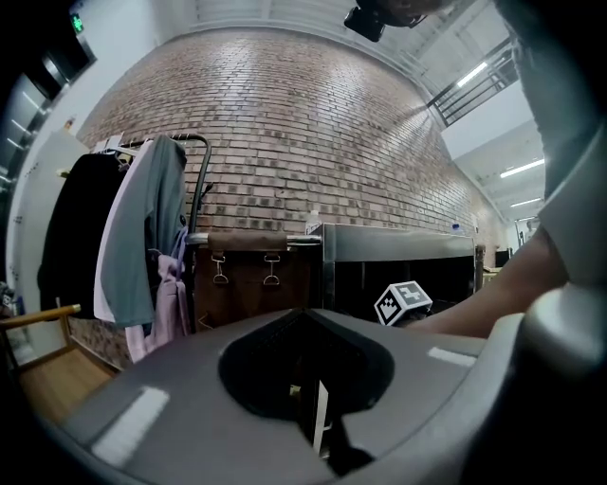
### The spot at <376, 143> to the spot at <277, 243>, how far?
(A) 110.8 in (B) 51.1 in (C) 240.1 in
B

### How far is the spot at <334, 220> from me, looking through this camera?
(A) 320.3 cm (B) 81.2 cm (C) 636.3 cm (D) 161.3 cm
B

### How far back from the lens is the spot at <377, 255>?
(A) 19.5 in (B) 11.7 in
B

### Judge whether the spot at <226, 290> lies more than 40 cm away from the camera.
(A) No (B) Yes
A

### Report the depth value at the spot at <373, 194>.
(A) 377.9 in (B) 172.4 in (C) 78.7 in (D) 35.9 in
D

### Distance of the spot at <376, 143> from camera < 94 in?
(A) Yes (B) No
A

